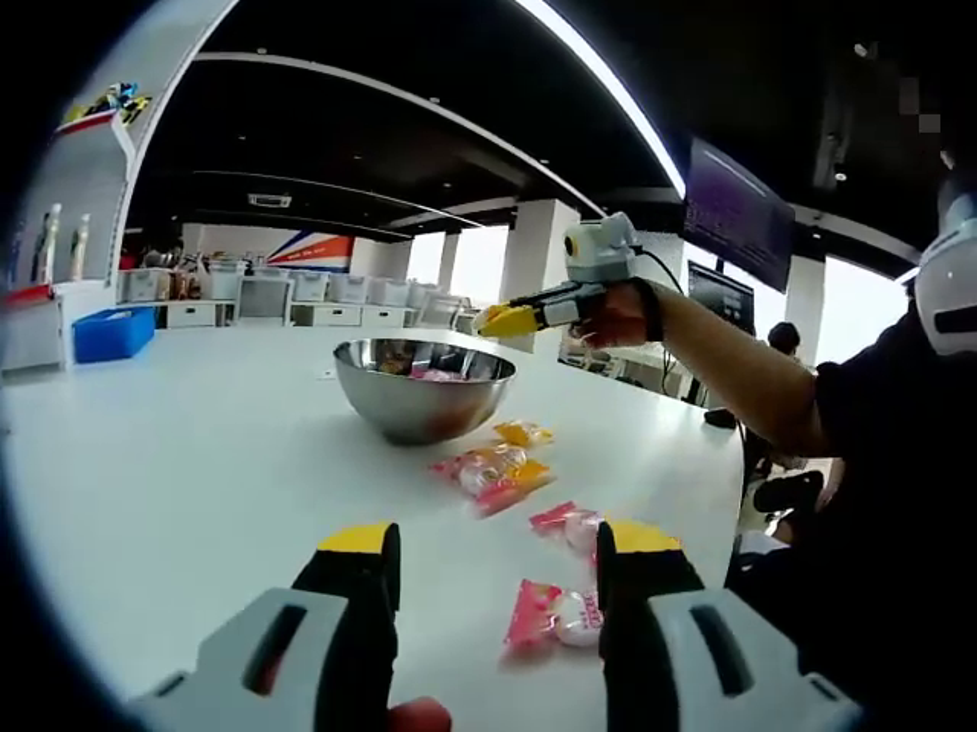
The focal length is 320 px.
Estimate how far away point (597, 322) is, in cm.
34.7
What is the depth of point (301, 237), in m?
5.713
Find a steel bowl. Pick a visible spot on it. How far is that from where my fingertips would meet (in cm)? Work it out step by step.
Where the fingertips would meet: pixel (492, 496), depth ≈ 12.4 cm
Steel bowl: pixel (423, 391), depth ≈ 25.6 cm
Forward = object depth - fingertip depth = 25.6 - 12.4 = 13.2 cm
Right of the fingertips ≈ -5.9 cm
Down from the fingertips ≈ -3.5 cm
Straight-line distance = √(forward² + right² + down²) = √(13.2² + (-5.9)² + (-3.5)²) = 14.9 cm
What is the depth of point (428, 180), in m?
4.176
